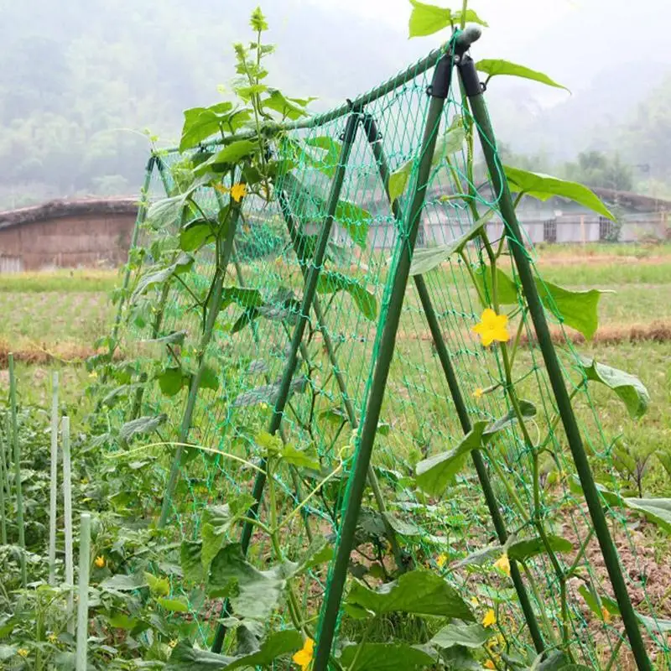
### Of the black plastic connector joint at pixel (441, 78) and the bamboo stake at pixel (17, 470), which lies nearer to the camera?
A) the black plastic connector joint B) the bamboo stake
A

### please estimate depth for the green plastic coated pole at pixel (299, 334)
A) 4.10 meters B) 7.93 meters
A

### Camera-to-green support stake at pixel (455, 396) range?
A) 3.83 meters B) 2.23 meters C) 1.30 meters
A

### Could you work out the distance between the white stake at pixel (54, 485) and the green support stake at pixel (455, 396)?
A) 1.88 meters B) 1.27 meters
B

